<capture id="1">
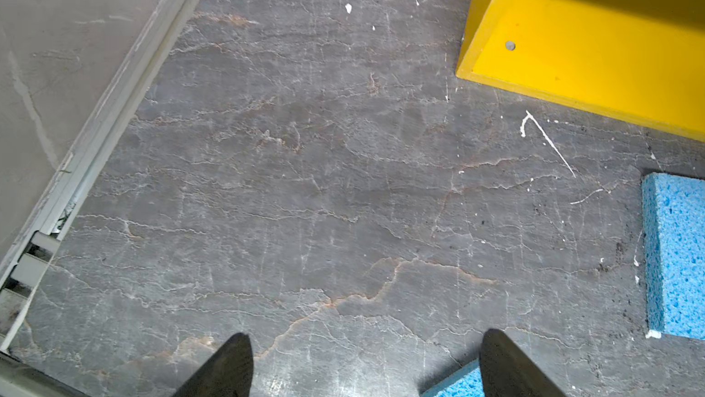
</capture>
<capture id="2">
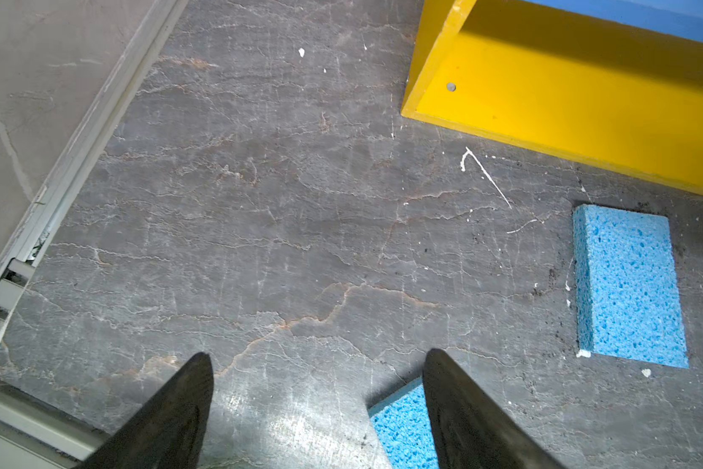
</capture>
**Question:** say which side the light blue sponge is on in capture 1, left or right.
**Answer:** Right

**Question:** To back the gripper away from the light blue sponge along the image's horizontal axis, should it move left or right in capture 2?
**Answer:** Left

